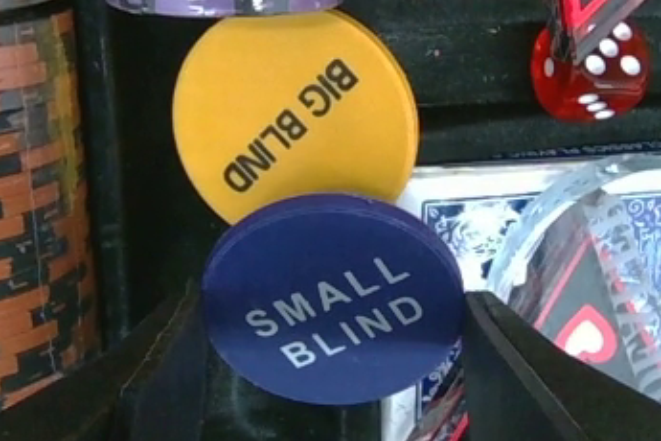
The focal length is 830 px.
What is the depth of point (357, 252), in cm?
14.0
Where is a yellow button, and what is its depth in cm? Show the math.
Pixel: (294, 114)
Edge pixels: (171, 129), (412, 95)
Size in pixels = √((412 − 171)² + (129 − 95)²) = 243 px
Actual size ≈ 4.6 cm
Depth = focal length × actual size / size in pixels = 830 × 4.6 / 243 = 15.7 cm
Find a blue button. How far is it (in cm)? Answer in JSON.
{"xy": [328, 292], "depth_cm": 14.4}
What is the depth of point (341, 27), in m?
0.148
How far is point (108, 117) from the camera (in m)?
0.144
